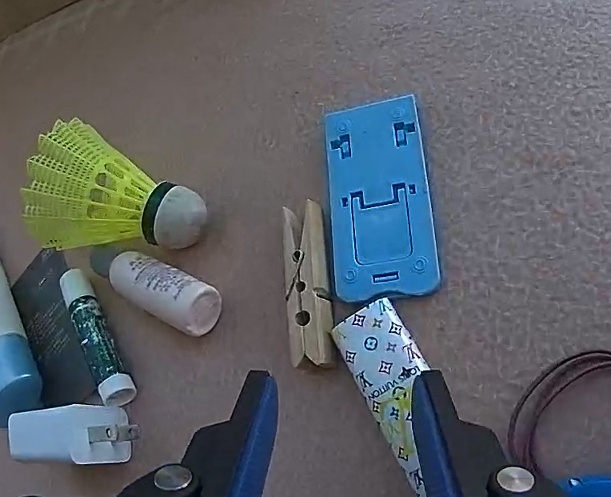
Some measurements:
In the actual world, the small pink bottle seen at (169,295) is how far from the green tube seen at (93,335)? 5.0 cm
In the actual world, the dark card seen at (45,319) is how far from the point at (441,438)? 22.3 cm
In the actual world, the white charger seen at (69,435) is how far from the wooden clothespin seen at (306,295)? 10.7 cm
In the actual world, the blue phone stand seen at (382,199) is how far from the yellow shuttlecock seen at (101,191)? 11.4 cm
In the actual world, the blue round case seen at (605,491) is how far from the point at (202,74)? 25.2 cm
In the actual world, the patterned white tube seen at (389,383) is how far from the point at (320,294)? 4.0 cm
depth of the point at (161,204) Looks like 19.1 cm.
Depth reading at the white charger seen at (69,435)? Close to 16.4 cm.
